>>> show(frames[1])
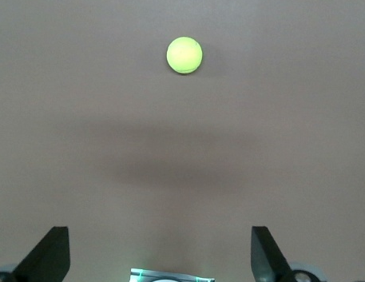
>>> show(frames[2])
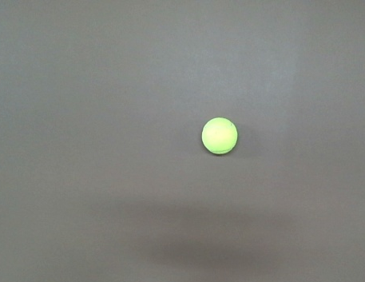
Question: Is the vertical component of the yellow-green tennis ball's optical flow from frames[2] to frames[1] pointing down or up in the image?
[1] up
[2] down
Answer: [1] up

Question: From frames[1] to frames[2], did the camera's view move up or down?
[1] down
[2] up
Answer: [2] up

